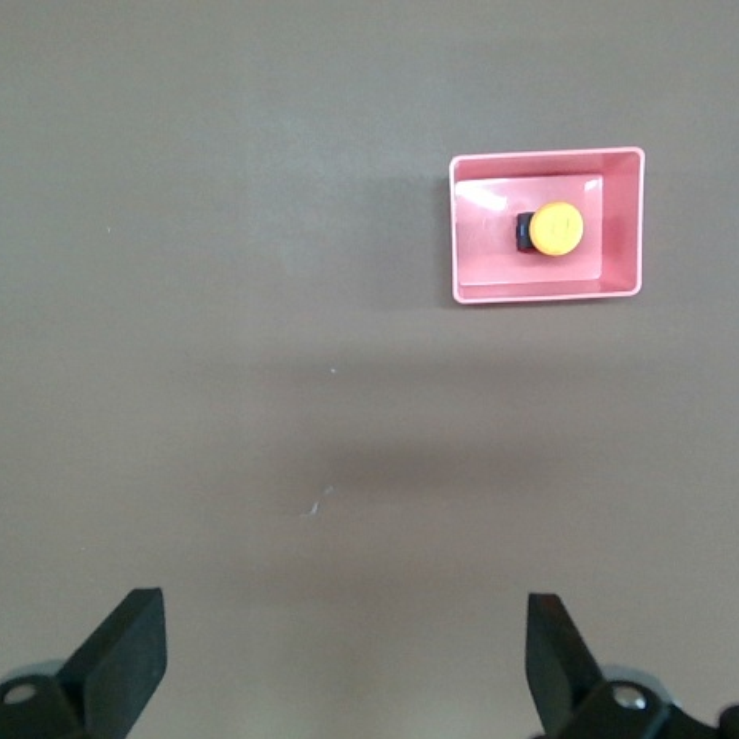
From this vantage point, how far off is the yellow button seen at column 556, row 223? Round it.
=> Approx. 45 centimeters
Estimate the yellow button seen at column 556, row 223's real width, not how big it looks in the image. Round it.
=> Approx. 4 centimeters
